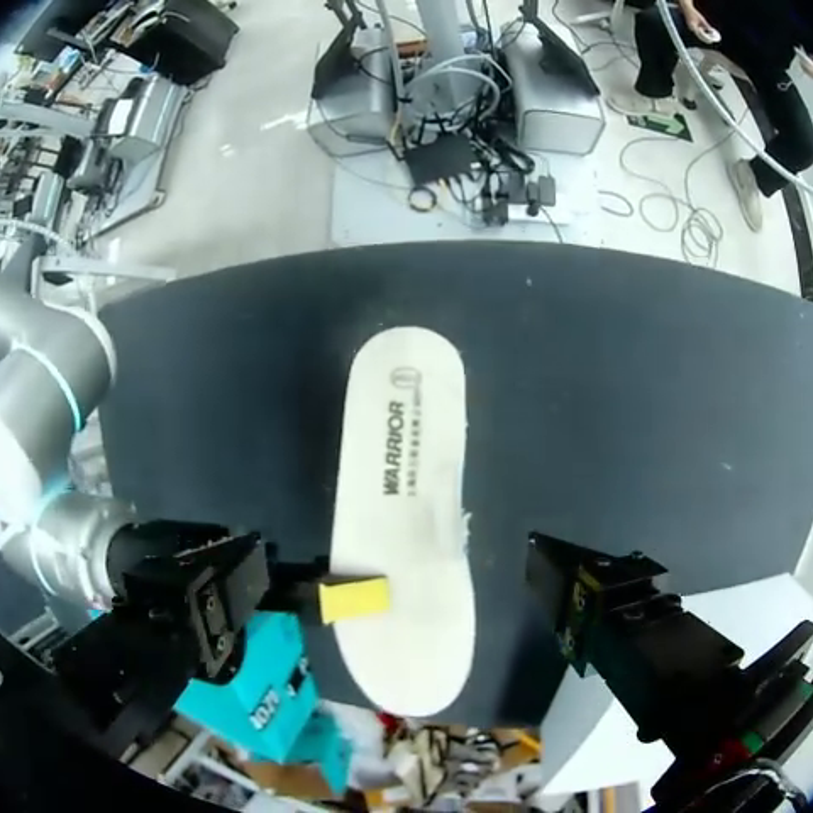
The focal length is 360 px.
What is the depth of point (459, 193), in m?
0.859
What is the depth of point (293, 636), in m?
0.423
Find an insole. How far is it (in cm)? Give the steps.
Pixel: (400, 524)
Opposite edges: (334, 524), (463, 519)
Apparent size = √((463 - 334)² + (524 - 519)²) = 129 px
Real size ≈ 7.1 cm
Depth = focal length · real size / apparent size = 360 · 7.1 / 129 = 19.8 cm
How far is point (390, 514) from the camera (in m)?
0.190
